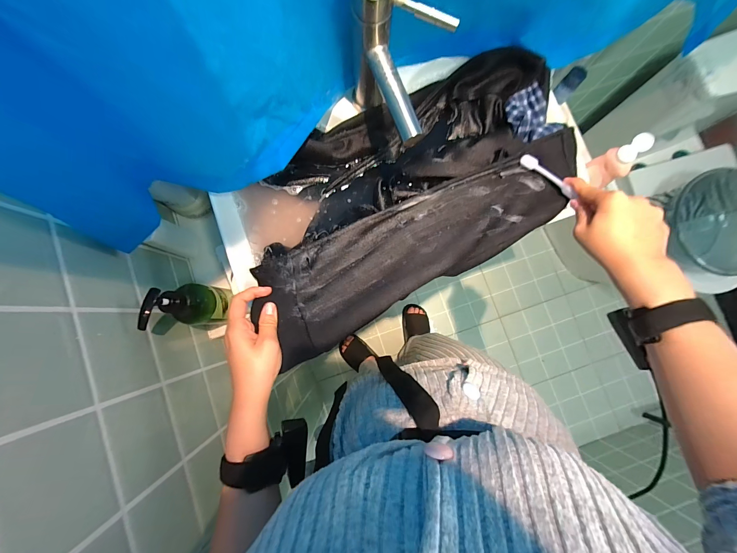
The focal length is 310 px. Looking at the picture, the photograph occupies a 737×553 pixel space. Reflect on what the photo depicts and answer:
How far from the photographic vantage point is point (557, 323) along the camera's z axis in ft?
4.39

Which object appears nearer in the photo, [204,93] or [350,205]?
[204,93]

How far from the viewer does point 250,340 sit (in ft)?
1.20

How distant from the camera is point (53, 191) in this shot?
12.05 inches

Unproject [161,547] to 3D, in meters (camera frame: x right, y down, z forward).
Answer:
(-0.215, 0.280, 0.323)

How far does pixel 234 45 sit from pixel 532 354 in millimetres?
1448

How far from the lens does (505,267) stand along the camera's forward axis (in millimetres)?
1372

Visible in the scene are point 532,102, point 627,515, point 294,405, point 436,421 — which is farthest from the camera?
point 294,405

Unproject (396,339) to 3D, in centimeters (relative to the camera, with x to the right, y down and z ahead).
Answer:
(12.0, 27.2, 134.1)

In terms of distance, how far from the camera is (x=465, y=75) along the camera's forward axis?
490 millimetres

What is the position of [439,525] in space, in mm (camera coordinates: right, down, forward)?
(40, 143, 179)

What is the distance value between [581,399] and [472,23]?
1.43 metres

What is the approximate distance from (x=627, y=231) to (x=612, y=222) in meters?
0.02

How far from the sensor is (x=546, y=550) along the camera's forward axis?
15.7 cm

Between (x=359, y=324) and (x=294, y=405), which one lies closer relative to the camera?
(x=359, y=324)

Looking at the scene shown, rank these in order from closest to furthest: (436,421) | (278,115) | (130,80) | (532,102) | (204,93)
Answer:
(130,80) < (204,93) < (436,421) < (278,115) < (532,102)

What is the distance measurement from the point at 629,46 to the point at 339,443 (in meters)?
1.03

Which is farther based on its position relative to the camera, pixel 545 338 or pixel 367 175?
pixel 545 338

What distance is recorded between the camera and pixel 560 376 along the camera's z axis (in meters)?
1.32

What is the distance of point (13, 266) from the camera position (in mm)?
277

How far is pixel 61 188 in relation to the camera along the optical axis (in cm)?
30.8

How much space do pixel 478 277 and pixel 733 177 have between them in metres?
0.79

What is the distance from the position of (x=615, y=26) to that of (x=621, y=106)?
1.859 ft
